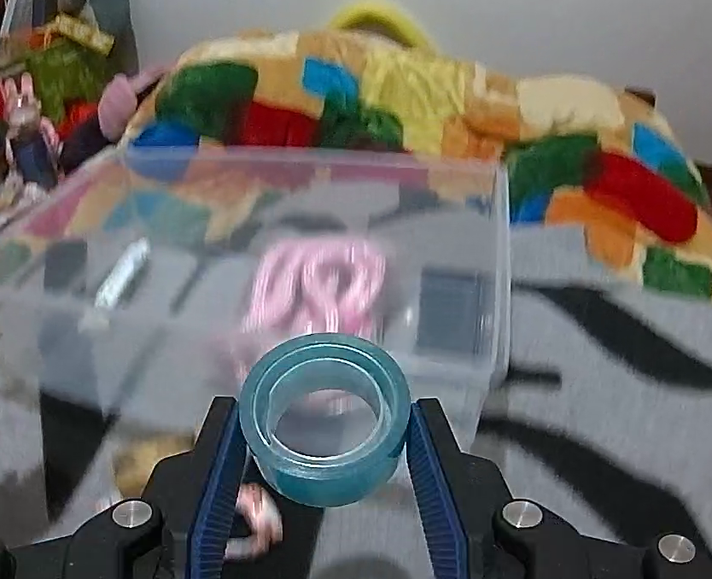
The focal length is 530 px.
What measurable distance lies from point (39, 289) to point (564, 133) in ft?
2.252

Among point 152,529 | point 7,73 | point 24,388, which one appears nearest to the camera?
point 152,529

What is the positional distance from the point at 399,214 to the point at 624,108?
63.3 cm

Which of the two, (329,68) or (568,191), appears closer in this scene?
(568,191)

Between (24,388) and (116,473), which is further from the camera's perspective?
(24,388)

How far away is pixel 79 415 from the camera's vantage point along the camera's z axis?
23.6cm

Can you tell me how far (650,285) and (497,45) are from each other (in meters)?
1.305

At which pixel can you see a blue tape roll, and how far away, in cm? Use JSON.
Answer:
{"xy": [325, 419], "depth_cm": 13.3}

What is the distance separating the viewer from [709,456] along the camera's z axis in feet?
0.641

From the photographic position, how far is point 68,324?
0.658ft

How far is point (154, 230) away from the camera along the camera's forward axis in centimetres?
35.8

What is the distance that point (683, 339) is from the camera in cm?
26.2

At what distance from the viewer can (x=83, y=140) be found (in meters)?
0.985

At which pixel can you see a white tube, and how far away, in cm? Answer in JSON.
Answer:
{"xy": [123, 274], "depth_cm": 31.4}

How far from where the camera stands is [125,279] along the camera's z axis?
12.27 inches

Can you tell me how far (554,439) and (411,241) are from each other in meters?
0.145

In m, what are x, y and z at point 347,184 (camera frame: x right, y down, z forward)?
(-0.005, -0.061, 0.302)

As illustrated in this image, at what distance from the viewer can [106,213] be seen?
0.322 metres

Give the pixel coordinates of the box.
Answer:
(490, 248)

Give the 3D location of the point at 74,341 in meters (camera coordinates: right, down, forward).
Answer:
(-0.123, 0.023, 0.208)
